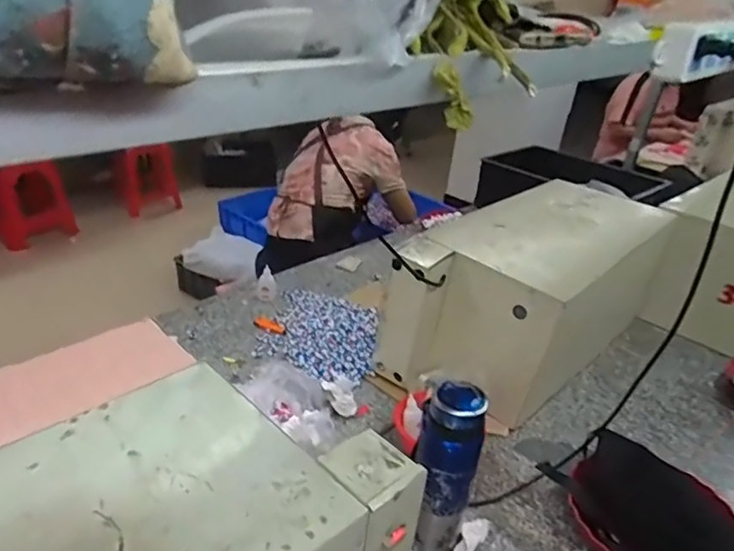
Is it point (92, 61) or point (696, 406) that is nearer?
point (92, 61)

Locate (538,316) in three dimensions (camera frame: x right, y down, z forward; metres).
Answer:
(0.283, 0.072, 0.936)

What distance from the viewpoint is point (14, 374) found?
3.457 feet

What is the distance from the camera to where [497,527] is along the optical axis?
835 millimetres

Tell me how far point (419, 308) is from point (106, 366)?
2.126 ft

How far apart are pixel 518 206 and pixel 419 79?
96.4 cm

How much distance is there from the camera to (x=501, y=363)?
1.008 metres

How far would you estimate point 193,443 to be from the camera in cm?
55.1

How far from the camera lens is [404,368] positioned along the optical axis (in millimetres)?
1084

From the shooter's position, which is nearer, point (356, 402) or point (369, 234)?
point (356, 402)

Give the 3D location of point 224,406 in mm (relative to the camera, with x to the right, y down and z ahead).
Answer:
(-160, 148, 600)

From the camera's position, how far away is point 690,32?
56.8cm

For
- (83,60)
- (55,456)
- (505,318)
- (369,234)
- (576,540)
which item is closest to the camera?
(83,60)

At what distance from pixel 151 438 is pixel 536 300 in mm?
636

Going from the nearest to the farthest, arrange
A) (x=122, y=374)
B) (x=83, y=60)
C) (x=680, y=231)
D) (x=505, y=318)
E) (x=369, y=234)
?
(x=83, y=60) → (x=505, y=318) → (x=122, y=374) → (x=680, y=231) → (x=369, y=234)

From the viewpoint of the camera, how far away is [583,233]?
1.262 meters

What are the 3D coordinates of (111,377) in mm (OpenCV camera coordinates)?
(-514, 208, 1074)

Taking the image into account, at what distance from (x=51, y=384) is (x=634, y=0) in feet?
3.833

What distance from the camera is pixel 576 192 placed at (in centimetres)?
136.6

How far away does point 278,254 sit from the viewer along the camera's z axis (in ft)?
6.246

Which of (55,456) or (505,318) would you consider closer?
(55,456)

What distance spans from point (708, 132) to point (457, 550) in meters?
2.390

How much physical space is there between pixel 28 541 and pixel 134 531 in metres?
0.086
